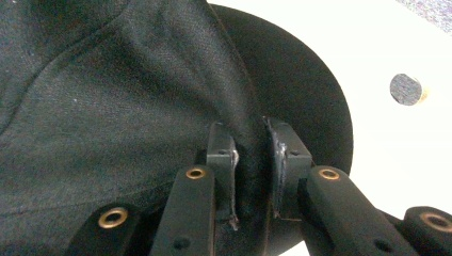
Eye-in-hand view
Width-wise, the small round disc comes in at 1.8 in.
